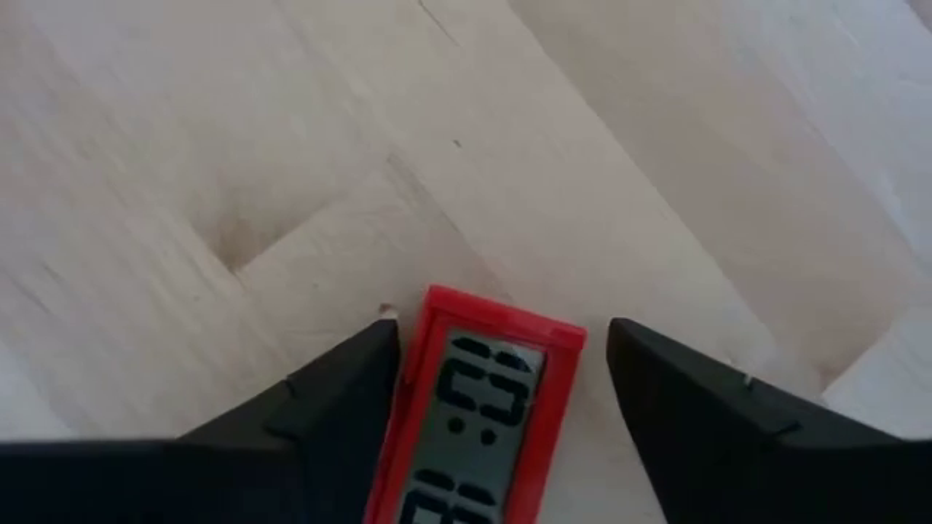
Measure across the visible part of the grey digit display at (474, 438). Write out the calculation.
Physical size ~ 2.0 cm
Edge pixels: (423, 424), (517, 450)
Size in pixels = sqrt((517 - 423)**2 + (450 - 424)**2) = 98 px
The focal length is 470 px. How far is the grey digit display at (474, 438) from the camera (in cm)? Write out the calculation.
Depth = focal length * physical size / size in pixels = 470 * 2.0 / 98 = 9.6 cm
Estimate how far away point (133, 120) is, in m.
0.10
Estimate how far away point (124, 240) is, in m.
0.10
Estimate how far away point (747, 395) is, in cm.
6.8
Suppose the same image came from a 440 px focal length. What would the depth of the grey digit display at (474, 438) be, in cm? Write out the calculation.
Depth = focal length * physical size / size in pixels = 440 * 2.0 / 98 = 9.0 cm
